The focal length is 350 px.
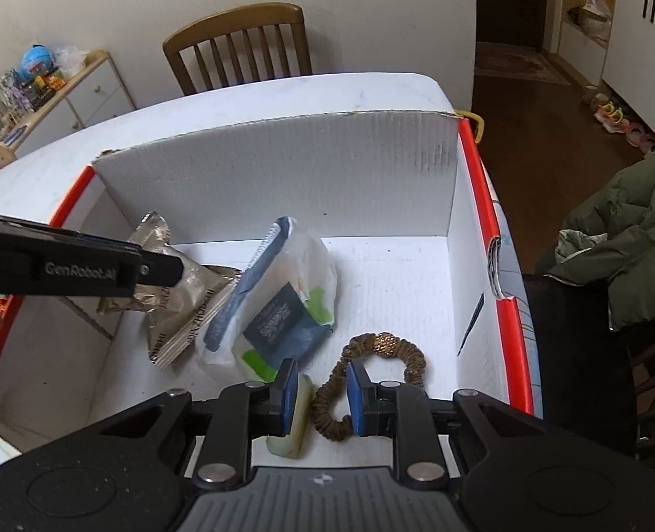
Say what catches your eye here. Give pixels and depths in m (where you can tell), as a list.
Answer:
- pale green bar (298,421)
- brown scrunchie (336,388): 0.205 m

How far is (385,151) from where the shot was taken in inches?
8.49

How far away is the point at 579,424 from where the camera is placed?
41.4 centimetres

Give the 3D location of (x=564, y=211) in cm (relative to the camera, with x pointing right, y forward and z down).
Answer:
(96.3, 120.8, -23.5)

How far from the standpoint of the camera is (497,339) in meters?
0.122

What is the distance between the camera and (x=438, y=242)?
0.266 m

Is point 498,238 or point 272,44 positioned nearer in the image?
point 498,238

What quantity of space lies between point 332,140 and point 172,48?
1024mm

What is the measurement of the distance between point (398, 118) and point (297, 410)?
178 mm

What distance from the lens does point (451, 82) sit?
1.108 meters

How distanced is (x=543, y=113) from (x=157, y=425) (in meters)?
2.207

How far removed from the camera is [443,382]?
0.204 m

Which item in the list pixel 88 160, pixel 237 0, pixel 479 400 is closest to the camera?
pixel 479 400

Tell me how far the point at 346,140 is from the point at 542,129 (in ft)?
6.075

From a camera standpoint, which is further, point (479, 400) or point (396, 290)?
point (396, 290)

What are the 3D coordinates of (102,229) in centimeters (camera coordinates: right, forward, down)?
(-18.4, 25.0, -3.2)

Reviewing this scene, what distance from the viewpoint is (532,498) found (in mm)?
42

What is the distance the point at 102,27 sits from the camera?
2.883ft
